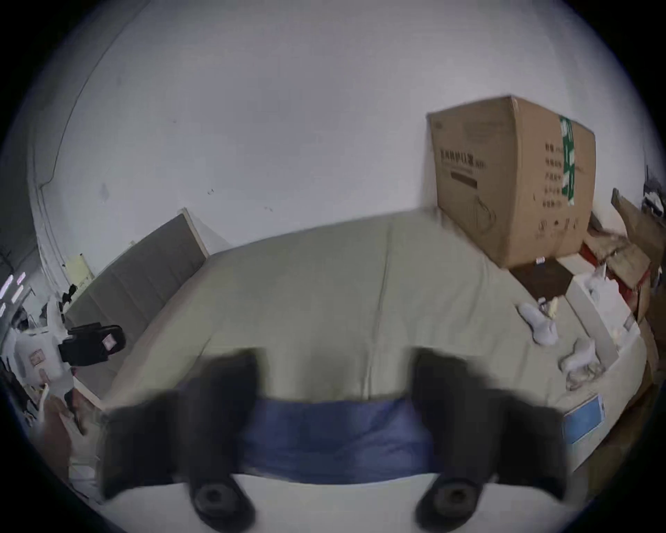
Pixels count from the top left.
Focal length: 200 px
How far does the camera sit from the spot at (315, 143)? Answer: Its depth is about 84.0 centimeters.
